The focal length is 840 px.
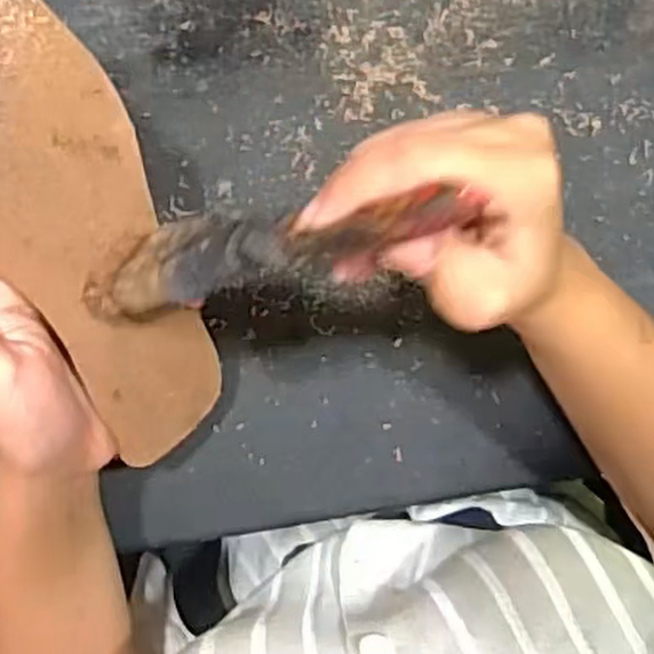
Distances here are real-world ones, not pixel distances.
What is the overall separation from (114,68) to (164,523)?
0.25m

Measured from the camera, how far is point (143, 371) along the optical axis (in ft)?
1.20

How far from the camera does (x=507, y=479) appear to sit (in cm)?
45.6

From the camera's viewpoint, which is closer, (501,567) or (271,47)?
(501,567)

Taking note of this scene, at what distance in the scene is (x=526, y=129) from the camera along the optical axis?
0.26 meters

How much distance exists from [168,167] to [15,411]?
0.18 meters

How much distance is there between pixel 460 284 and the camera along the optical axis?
10.46 inches

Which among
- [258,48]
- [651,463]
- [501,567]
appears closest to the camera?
[501,567]

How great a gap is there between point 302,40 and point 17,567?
1.019 ft

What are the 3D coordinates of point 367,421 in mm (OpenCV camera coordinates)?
(22, 48, 452)

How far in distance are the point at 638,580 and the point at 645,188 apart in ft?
0.82

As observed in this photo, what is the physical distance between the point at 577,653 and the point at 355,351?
213 millimetres

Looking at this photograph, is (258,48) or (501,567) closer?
(501,567)

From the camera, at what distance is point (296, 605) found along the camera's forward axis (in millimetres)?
332

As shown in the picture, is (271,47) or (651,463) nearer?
(651,463)

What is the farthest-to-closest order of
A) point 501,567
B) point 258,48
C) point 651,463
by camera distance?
point 258,48
point 651,463
point 501,567

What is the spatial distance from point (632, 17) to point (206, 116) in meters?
0.27

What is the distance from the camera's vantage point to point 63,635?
14.35 inches

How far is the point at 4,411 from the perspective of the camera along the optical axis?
311mm

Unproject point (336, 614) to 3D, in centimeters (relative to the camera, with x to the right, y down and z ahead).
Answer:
(0.4, 10.2, 31.8)

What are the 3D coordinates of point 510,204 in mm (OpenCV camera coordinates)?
(57, -39, 254)

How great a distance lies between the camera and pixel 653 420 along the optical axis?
1.156 ft

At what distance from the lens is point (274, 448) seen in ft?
1.47
